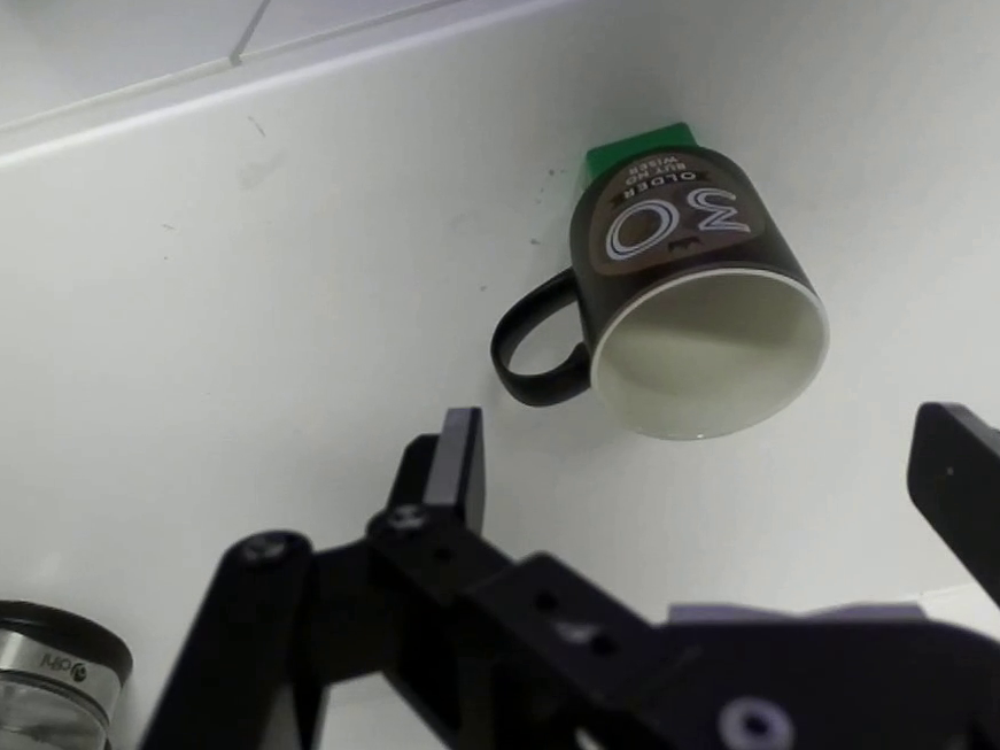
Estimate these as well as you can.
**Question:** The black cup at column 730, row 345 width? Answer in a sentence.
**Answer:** For the black cup at column 730, row 345, the width is 11.1 centimetres.

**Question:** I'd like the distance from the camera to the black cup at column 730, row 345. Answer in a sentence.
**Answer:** Seen from the camera, the black cup at column 730, row 345 lies at a depth of 32.3 centimetres.

